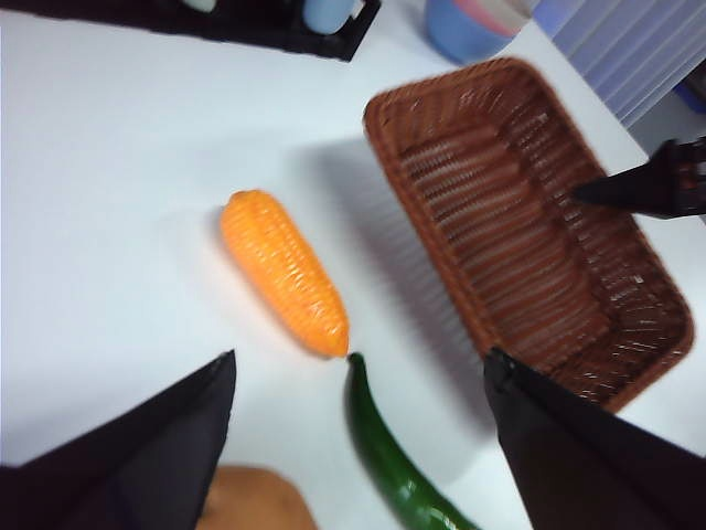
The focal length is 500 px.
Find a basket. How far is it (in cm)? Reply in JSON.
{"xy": [530, 242], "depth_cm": 46.8}
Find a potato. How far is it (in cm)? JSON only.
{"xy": [255, 502], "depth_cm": 23.0}
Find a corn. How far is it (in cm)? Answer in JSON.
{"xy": [286, 268], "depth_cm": 33.5}
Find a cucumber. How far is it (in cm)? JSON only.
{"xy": [392, 453], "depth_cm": 31.7}
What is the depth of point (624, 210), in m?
0.425
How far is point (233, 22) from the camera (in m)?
0.500
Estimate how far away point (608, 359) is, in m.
0.406
